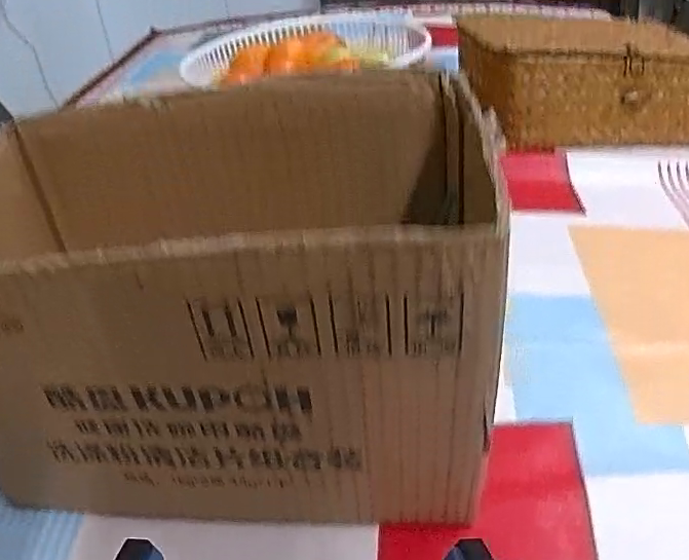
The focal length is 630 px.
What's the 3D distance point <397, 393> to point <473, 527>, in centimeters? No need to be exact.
about 10 centimeters

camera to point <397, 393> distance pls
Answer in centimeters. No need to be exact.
about 20 centimeters

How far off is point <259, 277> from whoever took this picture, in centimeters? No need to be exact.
about 18 centimeters

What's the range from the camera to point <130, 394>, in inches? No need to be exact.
about 8 inches

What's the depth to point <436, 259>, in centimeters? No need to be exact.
about 17 centimeters

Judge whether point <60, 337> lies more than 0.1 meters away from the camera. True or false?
true

